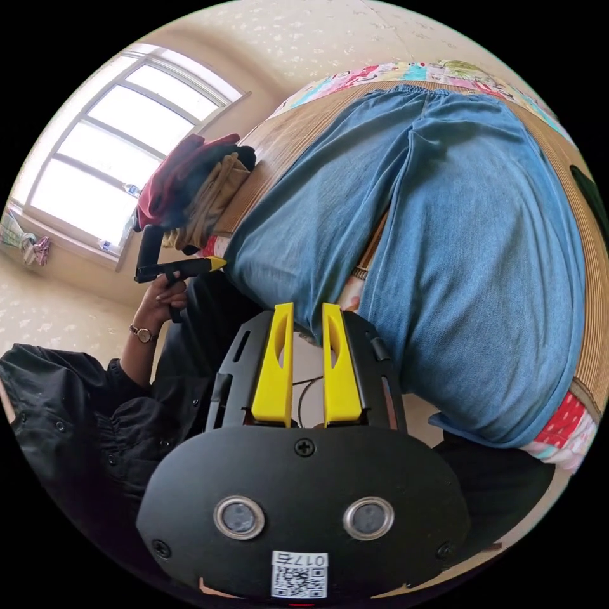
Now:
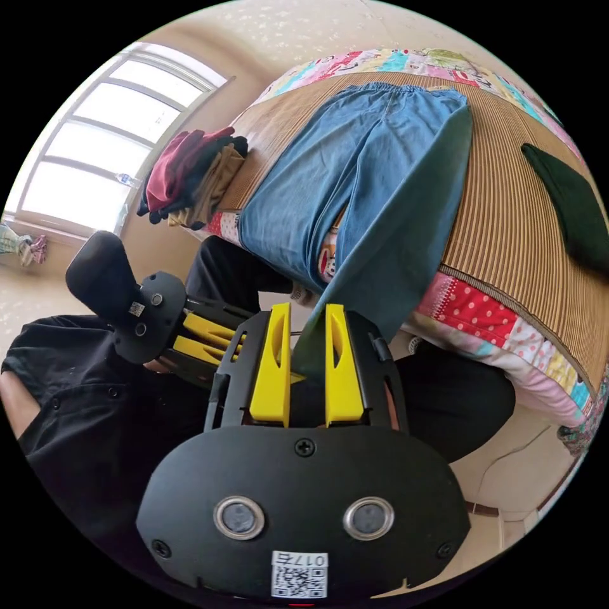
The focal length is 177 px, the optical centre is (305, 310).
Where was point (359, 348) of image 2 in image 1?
on the gripper
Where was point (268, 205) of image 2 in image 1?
[270, 228]
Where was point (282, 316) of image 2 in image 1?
moved
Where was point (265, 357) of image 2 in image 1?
moved
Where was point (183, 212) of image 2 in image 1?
[174, 233]
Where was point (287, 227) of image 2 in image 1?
[296, 266]
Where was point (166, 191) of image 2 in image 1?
[150, 206]
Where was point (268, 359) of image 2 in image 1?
moved
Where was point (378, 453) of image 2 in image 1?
on the gripper
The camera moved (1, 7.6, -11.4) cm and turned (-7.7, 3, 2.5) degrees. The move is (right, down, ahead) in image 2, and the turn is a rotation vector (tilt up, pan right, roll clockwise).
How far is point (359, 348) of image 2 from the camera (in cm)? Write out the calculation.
Match in image 1: it moves with the camera, so can't triangulate
Depth: about 8.4 cm
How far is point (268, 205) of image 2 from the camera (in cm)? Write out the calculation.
Match in image 1: (270, 228)
Lens distortion: too large to triangulate
Depth: about 33.2 cm
